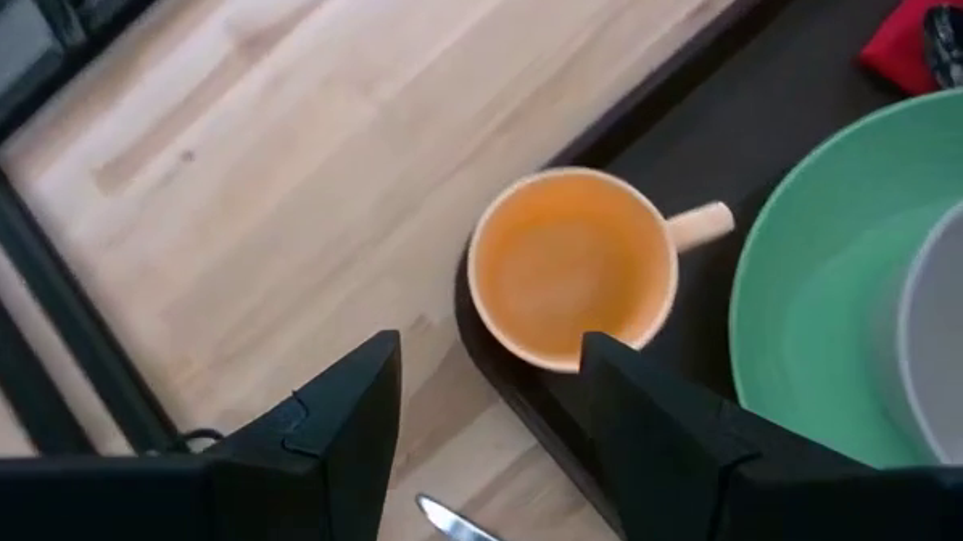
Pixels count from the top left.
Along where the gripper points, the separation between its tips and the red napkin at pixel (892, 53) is 21 cm.
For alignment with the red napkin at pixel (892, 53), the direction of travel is right.
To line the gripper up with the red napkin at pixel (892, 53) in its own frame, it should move 23 cm right and 7 cm up.
